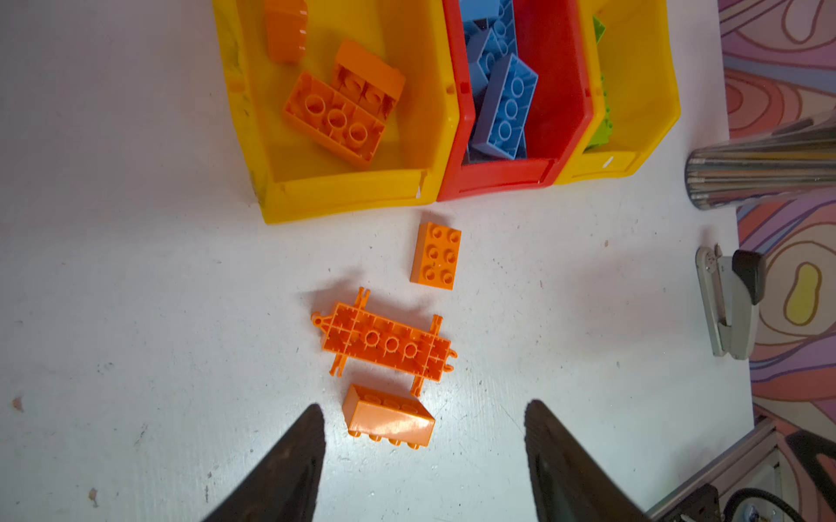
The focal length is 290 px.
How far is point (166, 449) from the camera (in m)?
0.184
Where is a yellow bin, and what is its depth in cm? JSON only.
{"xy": [306, 183], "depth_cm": 17.6}
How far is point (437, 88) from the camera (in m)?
0.180
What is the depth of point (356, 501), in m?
0.230
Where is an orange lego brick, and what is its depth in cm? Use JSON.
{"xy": [436, 249], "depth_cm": 23.4}
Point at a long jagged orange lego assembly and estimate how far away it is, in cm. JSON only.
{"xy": [361, 336], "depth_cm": 21.4}
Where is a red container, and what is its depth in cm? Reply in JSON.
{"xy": [550, 44], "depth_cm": 23.8}
